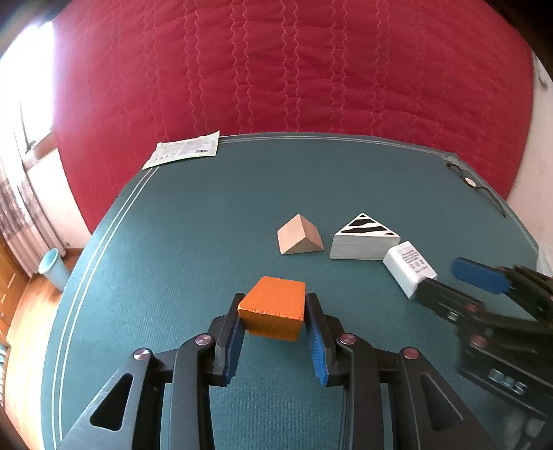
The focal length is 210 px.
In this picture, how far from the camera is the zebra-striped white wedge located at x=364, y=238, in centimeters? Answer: approximately 15.9 centimeters
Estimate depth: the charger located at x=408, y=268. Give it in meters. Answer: approximately 0.144 meters
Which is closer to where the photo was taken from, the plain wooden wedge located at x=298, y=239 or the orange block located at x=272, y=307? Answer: the orange block
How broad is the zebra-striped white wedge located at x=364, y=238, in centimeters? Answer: approximately 3.9 centimeters
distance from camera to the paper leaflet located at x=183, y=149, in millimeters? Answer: approximately 349 millimeters
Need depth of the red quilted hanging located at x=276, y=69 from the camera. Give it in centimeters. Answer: approximately 32.4 centimeters
